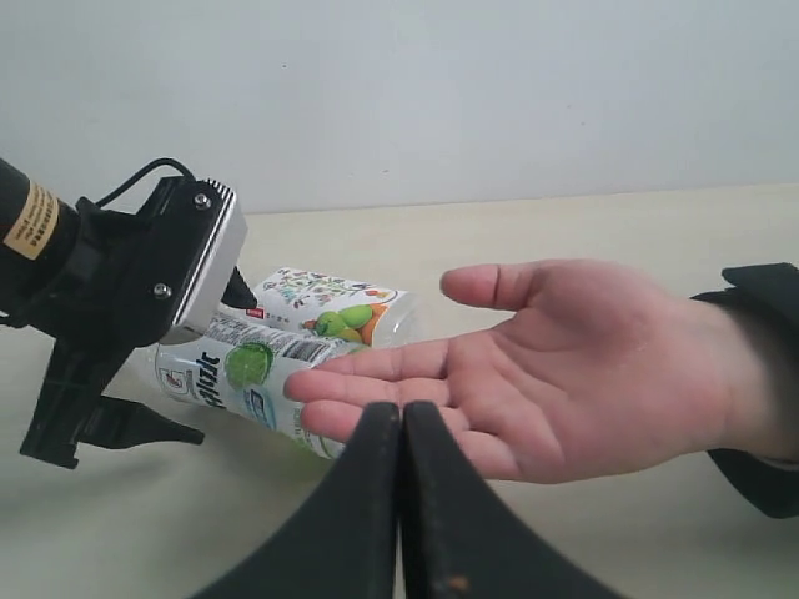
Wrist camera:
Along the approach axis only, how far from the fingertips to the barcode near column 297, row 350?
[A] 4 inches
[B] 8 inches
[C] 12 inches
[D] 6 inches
[B] 8 inches
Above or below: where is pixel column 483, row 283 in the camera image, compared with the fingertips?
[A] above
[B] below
[A] above
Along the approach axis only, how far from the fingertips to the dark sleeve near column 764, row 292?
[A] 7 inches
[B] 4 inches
[B] 4 inches
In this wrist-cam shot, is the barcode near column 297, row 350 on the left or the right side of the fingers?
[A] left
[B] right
[A] left
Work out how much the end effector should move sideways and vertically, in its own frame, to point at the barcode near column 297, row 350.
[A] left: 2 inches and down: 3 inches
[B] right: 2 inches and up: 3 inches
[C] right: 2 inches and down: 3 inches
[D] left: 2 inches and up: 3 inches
[A] left: 2 inches and down: 3 inches
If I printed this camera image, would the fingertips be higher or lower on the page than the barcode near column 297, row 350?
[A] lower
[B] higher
[A] lower
